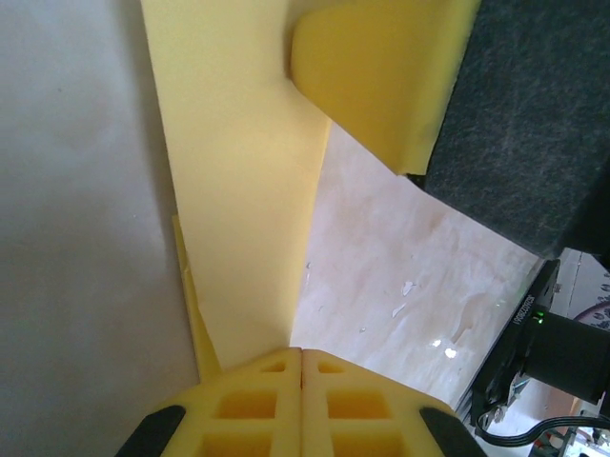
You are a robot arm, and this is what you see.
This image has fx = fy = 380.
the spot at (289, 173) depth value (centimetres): 9.2
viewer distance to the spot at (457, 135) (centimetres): 6.4
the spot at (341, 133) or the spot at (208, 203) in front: spot at (208, 203)
